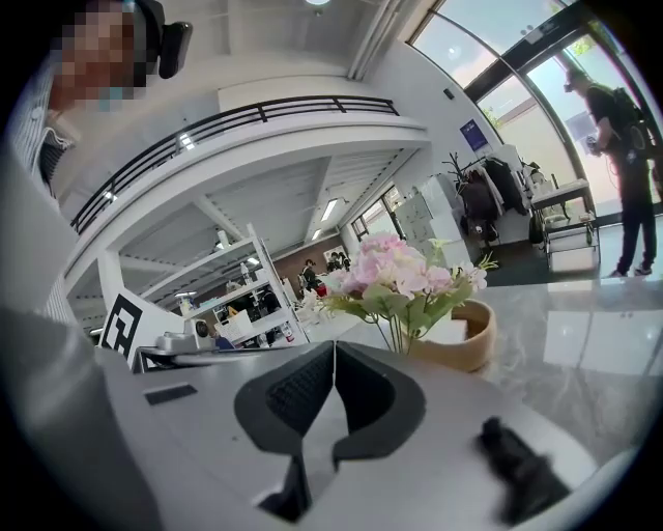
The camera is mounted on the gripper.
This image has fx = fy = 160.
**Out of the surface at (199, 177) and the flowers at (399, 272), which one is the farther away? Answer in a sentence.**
That would be the surface at (199, 177).

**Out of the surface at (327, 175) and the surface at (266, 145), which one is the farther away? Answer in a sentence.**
That would be the surface at (327, 175).

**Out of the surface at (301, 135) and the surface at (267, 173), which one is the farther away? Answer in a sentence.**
That would be the surface at (267, 173).

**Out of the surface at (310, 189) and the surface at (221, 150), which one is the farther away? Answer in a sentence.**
That would be the surface at (310, 189).

